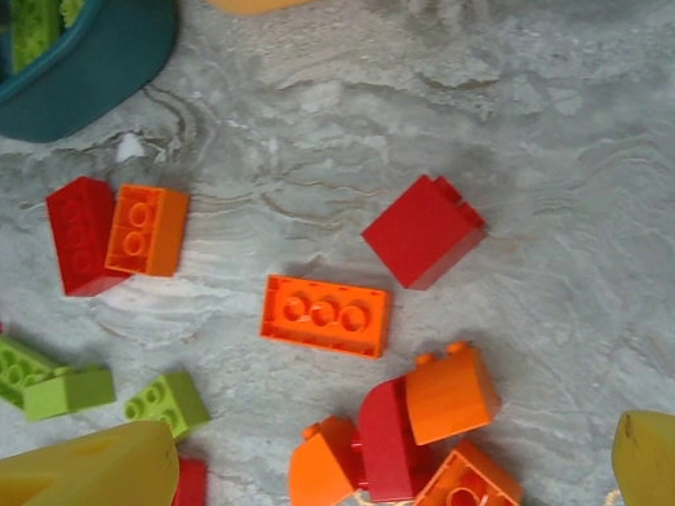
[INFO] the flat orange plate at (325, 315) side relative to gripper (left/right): left
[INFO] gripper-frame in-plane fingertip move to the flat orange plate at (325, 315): left 3.1 cm, down 6.2 cm
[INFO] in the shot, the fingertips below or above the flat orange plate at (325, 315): below
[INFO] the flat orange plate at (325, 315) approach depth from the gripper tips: 13.9 cm
